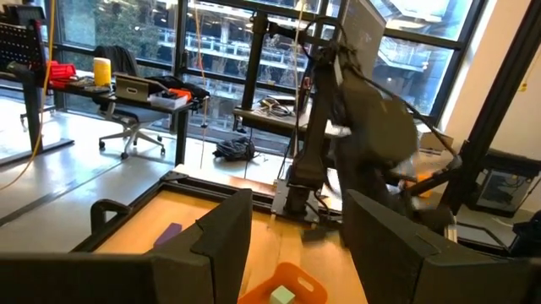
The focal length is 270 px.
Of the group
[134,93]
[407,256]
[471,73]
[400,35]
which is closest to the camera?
[407,256]

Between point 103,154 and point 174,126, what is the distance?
2.890 ft

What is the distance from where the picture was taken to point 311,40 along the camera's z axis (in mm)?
1138

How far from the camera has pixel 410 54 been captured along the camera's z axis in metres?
3.078

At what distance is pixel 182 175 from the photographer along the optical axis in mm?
799

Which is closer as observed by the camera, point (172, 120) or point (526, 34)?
point (526, 34)

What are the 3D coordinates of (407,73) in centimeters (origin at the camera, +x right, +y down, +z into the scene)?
(155.1, -93.6, 314.6)

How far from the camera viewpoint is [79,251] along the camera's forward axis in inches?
18.76

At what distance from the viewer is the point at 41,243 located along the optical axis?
1621 mm

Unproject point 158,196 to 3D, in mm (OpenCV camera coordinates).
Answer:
(-298, 109, 709)

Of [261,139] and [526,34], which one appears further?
[261,139]

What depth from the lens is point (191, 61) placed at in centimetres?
342.6

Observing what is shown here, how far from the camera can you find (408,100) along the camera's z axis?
10.596 feet

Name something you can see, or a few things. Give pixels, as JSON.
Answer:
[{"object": "pale teal block", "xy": [281, 295]}]

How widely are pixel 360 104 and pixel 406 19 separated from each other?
3.245 m

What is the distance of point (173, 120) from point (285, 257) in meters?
3.231

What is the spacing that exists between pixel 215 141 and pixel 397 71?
2.339 m

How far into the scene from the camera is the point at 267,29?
3.636 ft
